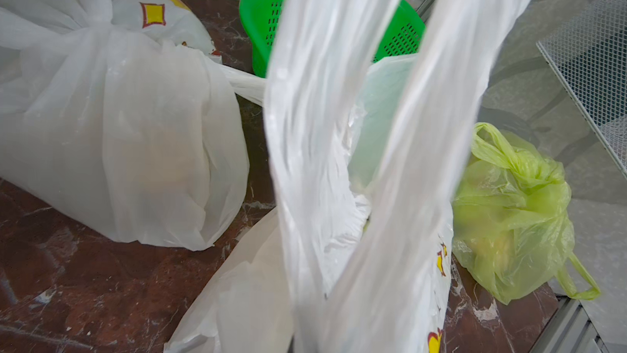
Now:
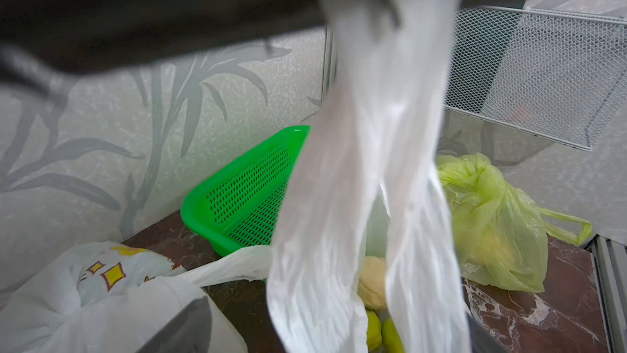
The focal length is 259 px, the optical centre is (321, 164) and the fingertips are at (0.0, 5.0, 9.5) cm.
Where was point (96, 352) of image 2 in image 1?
[115, 81]
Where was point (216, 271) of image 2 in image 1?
[252, 87]
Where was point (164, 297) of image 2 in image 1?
[197, 75]
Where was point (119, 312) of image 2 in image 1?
[149, 58]
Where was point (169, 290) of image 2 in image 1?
[205, 72]
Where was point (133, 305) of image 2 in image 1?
[165, 61]
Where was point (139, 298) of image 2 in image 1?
[172, 58]
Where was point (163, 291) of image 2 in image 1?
[198, 68]
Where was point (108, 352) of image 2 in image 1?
[126, 91]
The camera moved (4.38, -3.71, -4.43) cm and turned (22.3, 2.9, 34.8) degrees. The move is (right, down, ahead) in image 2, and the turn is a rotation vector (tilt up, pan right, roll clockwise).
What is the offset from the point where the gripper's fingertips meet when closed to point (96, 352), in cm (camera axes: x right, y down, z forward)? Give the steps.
Same point in image 1: (115, 81)
Lens distortion: small, but non-square pixels can throw off triangulation
Depth ≈ 22.1 cm
Right of the camera ≈ -19.3 cm
Down from the camera ≈ 15.1 cm
From the fingertips = (right, down, depth) − fingertips = (-19.3, 15.1, 22.1) − (0.0, 5.0, 9.5) = (-19.3, 10.1, 12.6) cm
Would the fingertips close on that exact spot? no
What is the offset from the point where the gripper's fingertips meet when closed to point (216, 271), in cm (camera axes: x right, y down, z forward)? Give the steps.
Same point in image 1: (252, 87)
Lens distortion: small, but non-square pixels can throw off triangulation
Depth ≈ 29.6 cm
Right of the camera ≈ -12.0 cm
Down from the camera ≈ 11.5 cm
From the fingertips = (right, down, depth) − fingertips = (-12.0, 11.5, 29.6) − (0.0, 5.0, 9.5) = (-12.0, 6.5, 20.1) cm
Would the fingertips close on that exact spot? no
